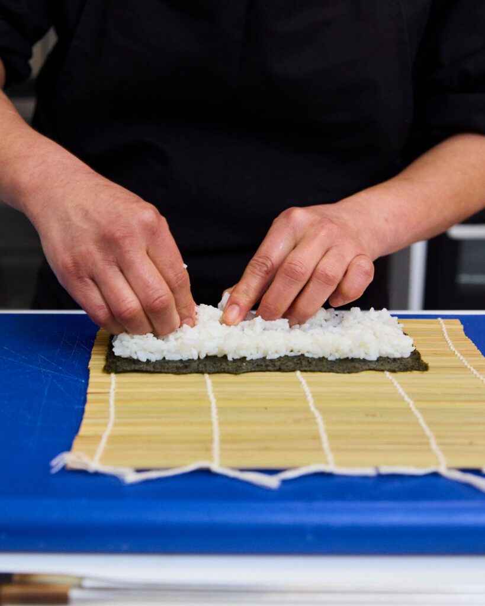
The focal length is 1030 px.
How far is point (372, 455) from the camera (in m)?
0.53
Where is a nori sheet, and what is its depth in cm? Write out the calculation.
Position in the image: (262, 365)
Edge pixels: (104, 365), (427, 365)
Apparent size = 427 - 104 = 323 px
Actual size: about 20.0 cm
Distance from the camera = focal length * actual size / apparent size = 1030 * 20.0 / 323 = 63.8 cm
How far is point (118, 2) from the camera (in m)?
0.75
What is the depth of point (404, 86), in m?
0.78
